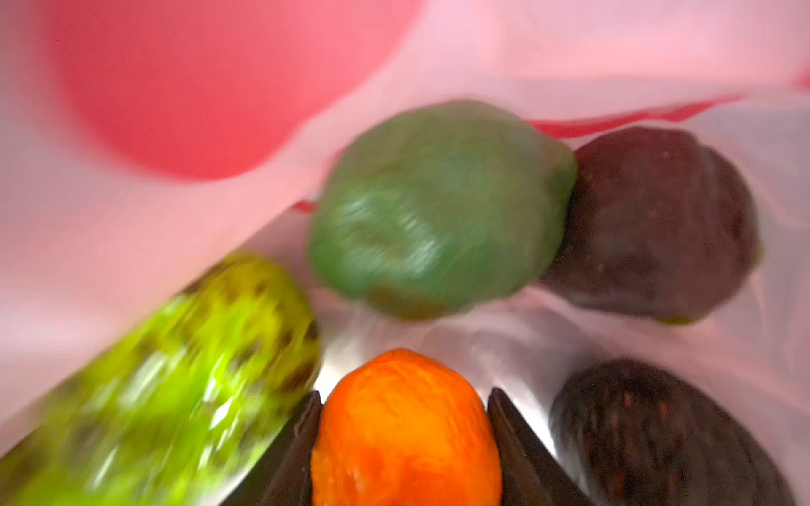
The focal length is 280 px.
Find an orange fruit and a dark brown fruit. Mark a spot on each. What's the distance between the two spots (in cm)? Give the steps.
Orange fruit: at (406, 448), depth ~ 6.5 cm
Dark brown fruit: at (659, 250), depth ~ 7.8 cm
Difference across the image ~ 8.2 cm
Depth difference = 7.8 - 6.5 = 1.3 cm
Total distance = sqrt(difference across the image**2 + depth difference**2) = sqrt(8.2**2 + 1.3**2) = 8.3 cm
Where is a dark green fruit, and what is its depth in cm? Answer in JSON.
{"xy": [440, 222], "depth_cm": 7.5}
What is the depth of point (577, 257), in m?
0.089
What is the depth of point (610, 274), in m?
0.083
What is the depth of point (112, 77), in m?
0.140
